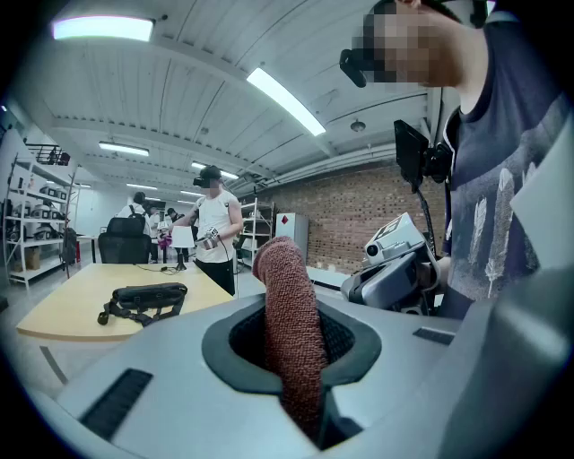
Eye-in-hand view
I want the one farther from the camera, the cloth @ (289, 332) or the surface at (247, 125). the surface at (247, 125)
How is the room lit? Brightly, by ceiling strip lights
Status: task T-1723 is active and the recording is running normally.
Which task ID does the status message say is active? T-1723
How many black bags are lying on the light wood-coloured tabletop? There is one black bag on the tabletop.
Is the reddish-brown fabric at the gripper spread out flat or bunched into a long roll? It is bunched into a long roll.
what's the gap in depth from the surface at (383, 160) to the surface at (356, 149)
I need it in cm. 39 cm
